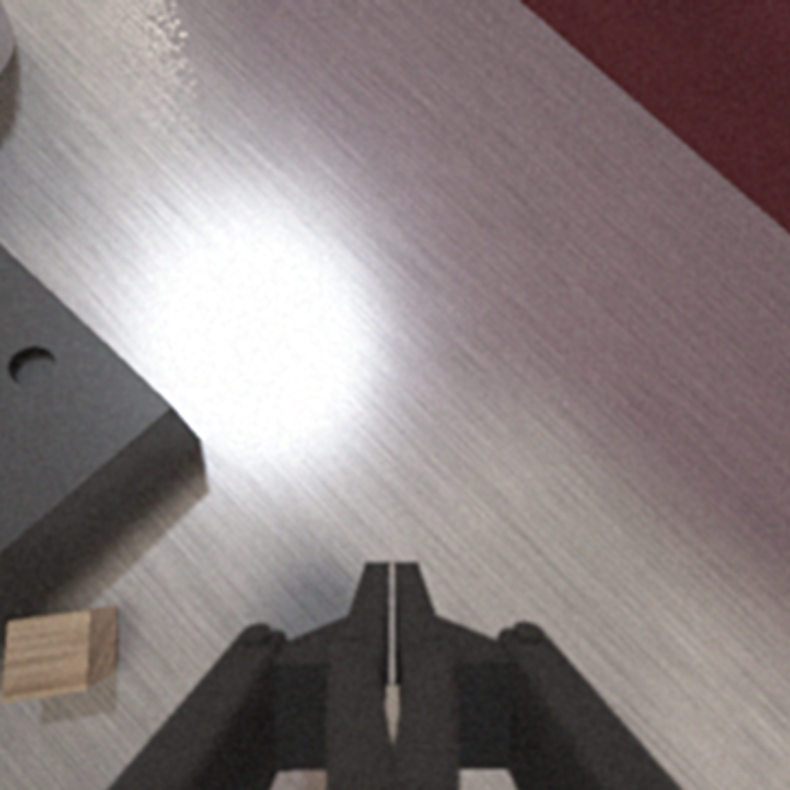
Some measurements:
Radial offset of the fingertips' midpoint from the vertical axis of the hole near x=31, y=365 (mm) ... 123
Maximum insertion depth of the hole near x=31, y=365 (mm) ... 4
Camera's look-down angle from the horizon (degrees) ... 68
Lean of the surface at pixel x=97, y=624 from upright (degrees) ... 2
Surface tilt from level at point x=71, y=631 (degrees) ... 0
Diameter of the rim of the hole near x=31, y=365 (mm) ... 13
